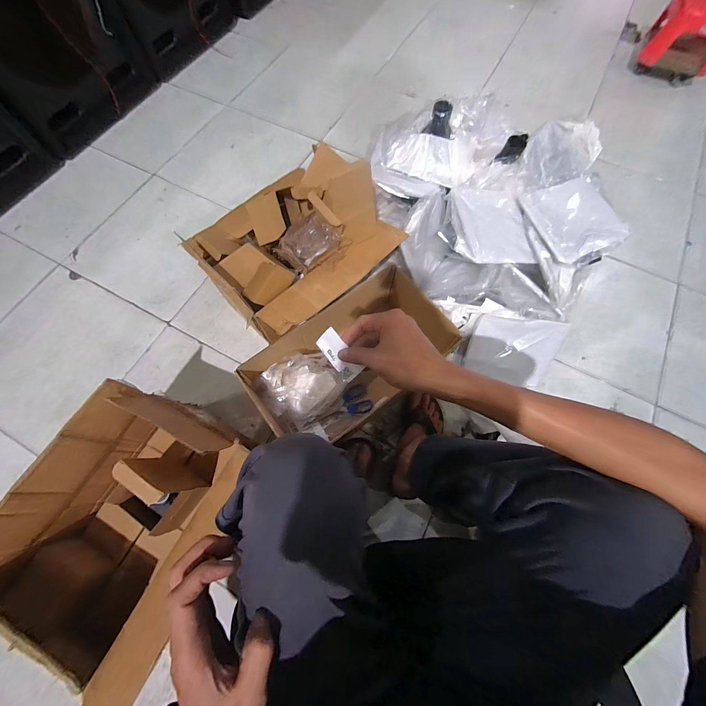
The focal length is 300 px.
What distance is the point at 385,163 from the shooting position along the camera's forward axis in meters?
0.752

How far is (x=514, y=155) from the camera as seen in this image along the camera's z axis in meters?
0.688

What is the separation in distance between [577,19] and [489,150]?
1112 mm

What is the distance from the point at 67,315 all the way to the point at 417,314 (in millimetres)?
910

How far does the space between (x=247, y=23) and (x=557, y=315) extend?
163.6cm

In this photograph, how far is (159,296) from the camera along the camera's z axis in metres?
0.822

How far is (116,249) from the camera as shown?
0.863m

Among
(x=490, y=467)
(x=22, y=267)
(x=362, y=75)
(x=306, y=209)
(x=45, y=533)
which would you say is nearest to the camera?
(x=490, y=467)

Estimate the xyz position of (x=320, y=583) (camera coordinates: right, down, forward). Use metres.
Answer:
(-0.024, 0.168, 0.219)

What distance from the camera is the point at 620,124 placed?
1046 millimetres

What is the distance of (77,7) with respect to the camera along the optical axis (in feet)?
2.820

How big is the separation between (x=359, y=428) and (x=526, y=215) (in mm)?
633

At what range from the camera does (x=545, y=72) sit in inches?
45.87

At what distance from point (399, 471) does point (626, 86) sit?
1.630 m

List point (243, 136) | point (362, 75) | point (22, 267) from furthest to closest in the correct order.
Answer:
1. point (362, 75)
2. point (243, 136)
3. point (22, 267)

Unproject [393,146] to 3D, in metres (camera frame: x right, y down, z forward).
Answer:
(0.102, -0.518, 0.754)

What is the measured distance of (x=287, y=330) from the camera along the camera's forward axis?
0.586 metres

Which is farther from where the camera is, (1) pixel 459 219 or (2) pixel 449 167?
(2) pixel 449 167

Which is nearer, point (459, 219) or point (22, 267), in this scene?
point (459, 219)

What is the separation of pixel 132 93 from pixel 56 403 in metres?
1.056

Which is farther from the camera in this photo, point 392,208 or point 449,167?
point 392,208

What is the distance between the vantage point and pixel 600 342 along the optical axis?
2.625 feet

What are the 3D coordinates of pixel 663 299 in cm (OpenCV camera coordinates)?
(86.0, -14.8, 83.3)
